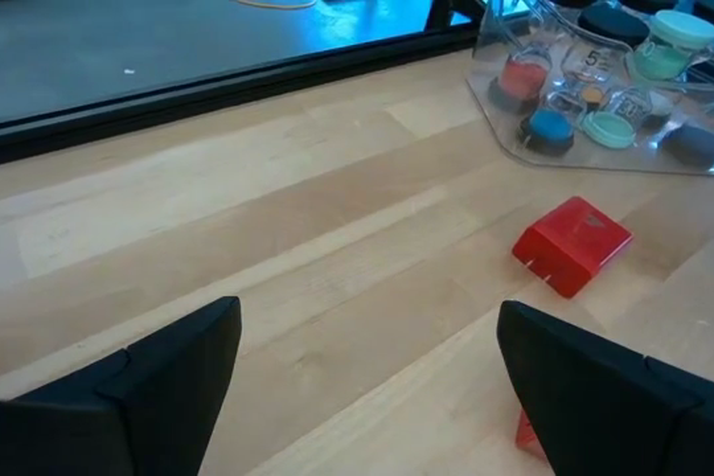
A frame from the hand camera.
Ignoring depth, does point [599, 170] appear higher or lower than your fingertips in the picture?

higher

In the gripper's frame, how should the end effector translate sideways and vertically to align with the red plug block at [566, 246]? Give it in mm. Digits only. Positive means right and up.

[132, -34]

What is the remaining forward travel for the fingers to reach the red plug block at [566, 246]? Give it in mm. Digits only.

143

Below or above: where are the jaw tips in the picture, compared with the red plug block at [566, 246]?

below

